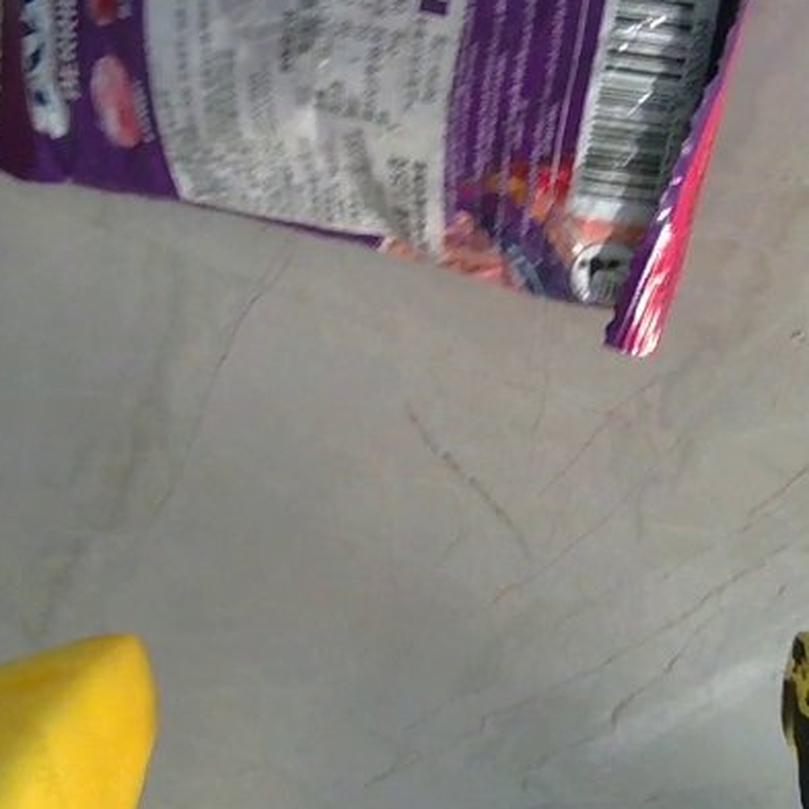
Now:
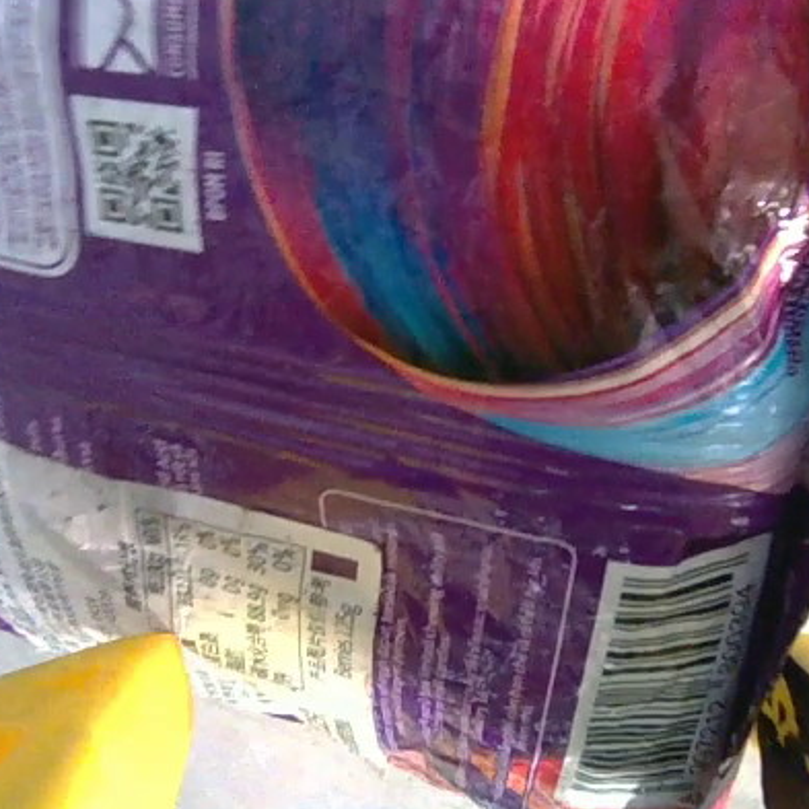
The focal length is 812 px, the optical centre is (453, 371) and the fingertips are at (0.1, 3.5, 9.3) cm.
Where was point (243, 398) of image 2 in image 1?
out of view
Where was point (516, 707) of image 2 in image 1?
[545, 110]
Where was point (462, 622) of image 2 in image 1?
[514, 40]
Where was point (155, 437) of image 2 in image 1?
out of view
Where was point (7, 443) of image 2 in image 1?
out of view
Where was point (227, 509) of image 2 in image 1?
out of view
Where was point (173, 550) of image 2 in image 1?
[322, 12]
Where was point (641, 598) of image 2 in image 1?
out of view
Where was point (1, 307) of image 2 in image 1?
out of view
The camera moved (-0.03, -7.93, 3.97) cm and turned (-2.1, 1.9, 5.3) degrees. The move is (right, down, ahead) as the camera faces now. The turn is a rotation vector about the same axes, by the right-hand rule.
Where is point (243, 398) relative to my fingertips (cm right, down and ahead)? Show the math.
In image 1: out of view, so can't triangulate
Estimated depth ≈ 7.5 cm
Right of the camera = (x - centre x) · depth / focal length = (243 - 453) · 7.5 / 812 = -1.9 cm
Down from the camera = (y - centre y) · depth / focal length = (398 - 371) · 7.5 / 812 = 0.2 cm
From the fingertips = (right, down, depth) - fingertips = (-1.9, 0.2, 7.5) - (0.1, 3.5, 9.3) = (-2.0, -3.3, -1.8) cm
If I closed now, would that point be between the fingertips? no
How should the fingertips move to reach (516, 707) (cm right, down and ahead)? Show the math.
In image 1: (545, 110)
Lens distortion: small
Corrected for the turn = (545, 110) rotated by (2.1, -1.9, -5.3) degrees = (493, 71)
Shift in y = 71 - 707 = -636 px
Pixels from centre = 71 - 371 = -300 px
Depth = (focal length · move down - pixels from centre · move ahead) / shift = (812 · (-7.93) - (-300) · 3.97) / (-636) = (-6439.16 - (-1191)) / (-636) = -5248.16 / (-636) = 8.3 cm
Right of the camera = (x - centre x) · depth / focal length = (516 - 453) · 8.3 / 812 = 0.6 cm
Down from the camera = (y - centre y) · depth / focal length = (707 - 371) · 8.3 / 812 = 3.4 cm
From the fingertips = (right, down, depth) - fingertips = (0.6, 3.4, 8.3) - (0.1, 3.5, 9.3) = (0.5, -0.1, -1.0) cm
If I closed now, would that point be between the fingertips? yes
